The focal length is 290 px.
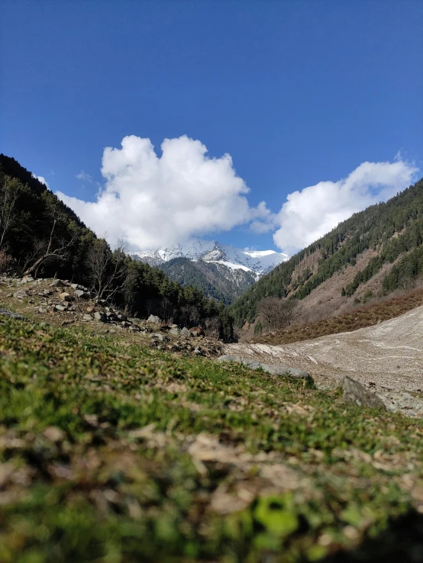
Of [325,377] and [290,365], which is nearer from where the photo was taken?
[325,377]

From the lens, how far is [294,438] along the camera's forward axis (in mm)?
4512

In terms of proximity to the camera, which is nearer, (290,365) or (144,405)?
(144,405)

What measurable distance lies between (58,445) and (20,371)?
276 cm

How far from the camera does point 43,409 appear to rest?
363cm

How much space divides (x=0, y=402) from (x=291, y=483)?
3.57 metres

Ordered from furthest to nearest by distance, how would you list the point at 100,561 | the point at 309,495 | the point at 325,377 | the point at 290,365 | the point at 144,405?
the point at 290,365 > the point at 325,377 > the point at 144,405 > the point at 309,495 > the point at 100,561

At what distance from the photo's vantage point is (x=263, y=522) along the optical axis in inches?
95.3

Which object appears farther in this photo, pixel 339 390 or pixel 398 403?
pixel 398 403

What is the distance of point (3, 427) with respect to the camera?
3156 mm

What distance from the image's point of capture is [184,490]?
2684 mm

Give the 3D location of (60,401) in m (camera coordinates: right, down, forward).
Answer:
(-2.06, 1.64, 4.02)

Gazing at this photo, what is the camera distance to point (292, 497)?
8.95 feet

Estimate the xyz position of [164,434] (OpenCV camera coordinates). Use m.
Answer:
(-0.61, 1.98, 3.79)

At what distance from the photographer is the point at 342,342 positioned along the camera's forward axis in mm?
30359

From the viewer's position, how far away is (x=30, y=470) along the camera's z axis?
268 cm

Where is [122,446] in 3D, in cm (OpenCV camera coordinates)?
(-101, 187, 333)

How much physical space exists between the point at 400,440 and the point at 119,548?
5992 mm

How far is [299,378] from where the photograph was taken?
13938 millimetres

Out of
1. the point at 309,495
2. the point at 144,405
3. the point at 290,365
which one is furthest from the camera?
the point at 290,365

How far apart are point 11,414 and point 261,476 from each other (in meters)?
2.92

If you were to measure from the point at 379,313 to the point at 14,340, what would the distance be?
42.1 m

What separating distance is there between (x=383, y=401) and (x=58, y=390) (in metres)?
15.8
